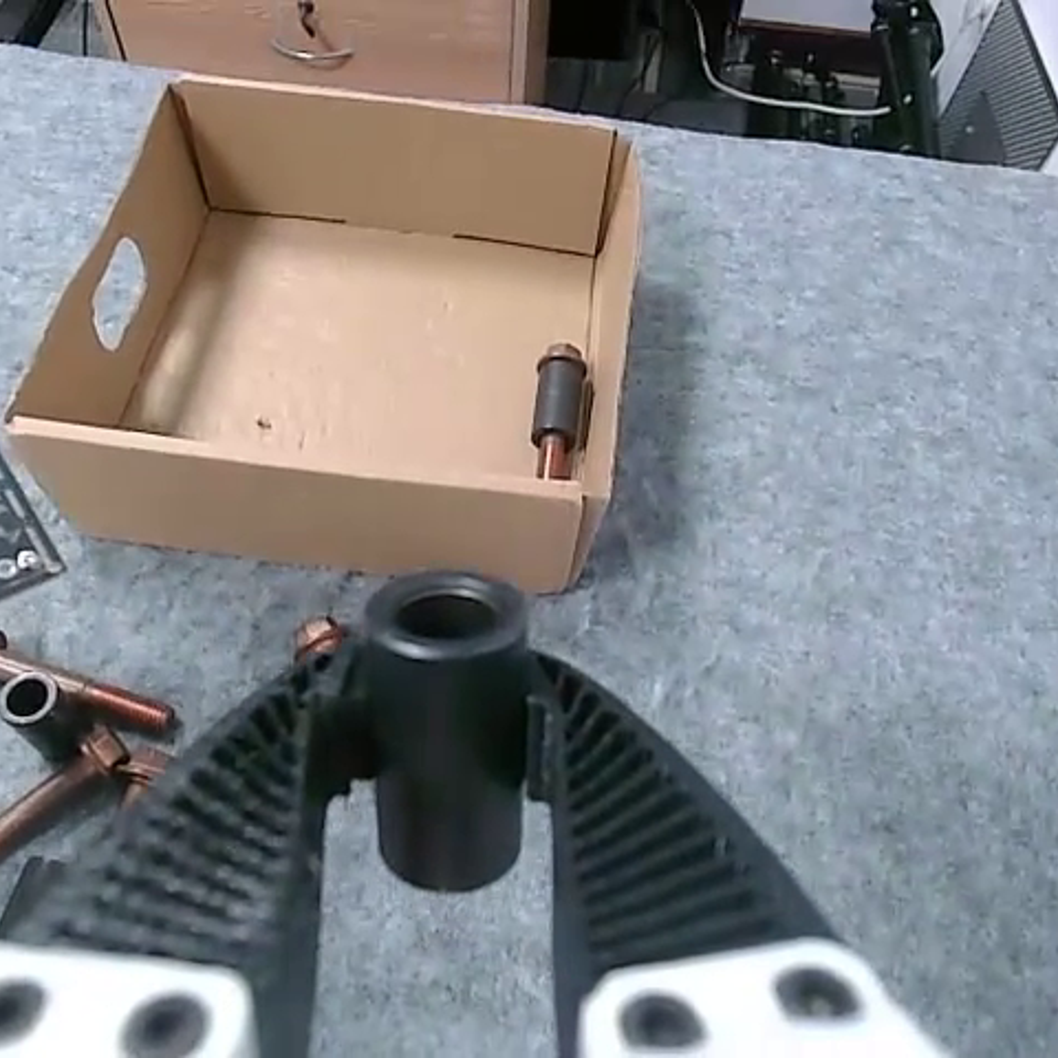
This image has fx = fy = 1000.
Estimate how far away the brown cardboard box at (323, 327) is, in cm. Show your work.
Real span ≈ 18.6 cm
Edges: (296, 561), (351, 94)
Span in the image = √((351 - 296)² + (561 - 94)²) = 470 px
Distance from the camera = focal length · real span / span in the image = 1000 · 18.6 / 470 = 39.6 cm
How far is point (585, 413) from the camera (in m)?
0.387
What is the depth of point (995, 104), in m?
1.002
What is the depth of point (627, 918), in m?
0.088
